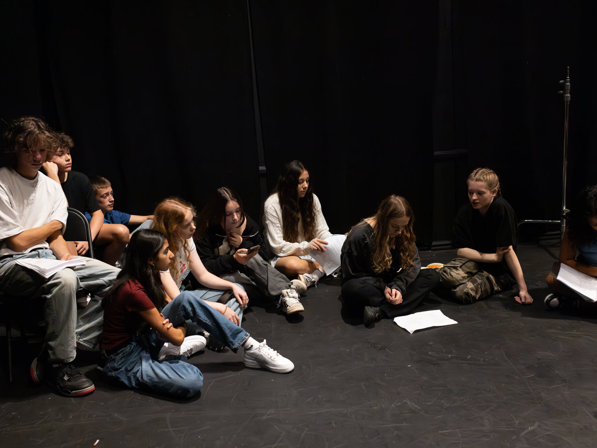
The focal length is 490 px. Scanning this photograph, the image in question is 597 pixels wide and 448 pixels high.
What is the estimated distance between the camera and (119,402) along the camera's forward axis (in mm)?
2327

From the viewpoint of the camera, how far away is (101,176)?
4.02 metres

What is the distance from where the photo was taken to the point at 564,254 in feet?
9.88

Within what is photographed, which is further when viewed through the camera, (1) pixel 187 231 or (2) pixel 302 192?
(2) pixel 302 192

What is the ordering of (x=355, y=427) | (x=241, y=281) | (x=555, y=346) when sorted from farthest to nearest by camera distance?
(x=241, y=281) > (x=555, y=346) > (x=355, y=427)

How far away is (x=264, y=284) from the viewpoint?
10.8 feet

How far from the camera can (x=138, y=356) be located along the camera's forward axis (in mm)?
2430

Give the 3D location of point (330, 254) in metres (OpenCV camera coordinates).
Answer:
(0.24, 0.23, 3.71)

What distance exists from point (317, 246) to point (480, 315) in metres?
1.21

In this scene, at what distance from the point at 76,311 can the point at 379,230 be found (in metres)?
1.77

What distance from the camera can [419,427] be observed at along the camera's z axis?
6.61ft

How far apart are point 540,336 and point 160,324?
6.66ft

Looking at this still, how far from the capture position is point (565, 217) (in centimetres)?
341

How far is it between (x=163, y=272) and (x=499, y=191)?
233 centimetres

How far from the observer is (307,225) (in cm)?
380

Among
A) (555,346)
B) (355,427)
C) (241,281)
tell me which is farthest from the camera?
(241,281)

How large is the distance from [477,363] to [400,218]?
3.01ft

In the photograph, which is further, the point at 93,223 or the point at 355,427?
the point at 93,223

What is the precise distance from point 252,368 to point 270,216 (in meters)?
1.38

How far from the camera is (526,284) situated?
345 cm

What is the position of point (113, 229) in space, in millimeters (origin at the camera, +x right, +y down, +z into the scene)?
(-1280, 35, 3425)

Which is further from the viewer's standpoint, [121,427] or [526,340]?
[526,340]

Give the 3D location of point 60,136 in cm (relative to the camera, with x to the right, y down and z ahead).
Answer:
(-158, -58, 328)
